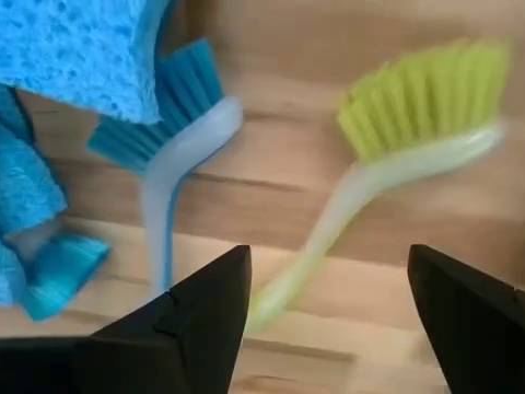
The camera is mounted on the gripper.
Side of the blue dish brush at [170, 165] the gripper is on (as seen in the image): right
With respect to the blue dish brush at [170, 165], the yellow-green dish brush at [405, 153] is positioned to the right in the frame.
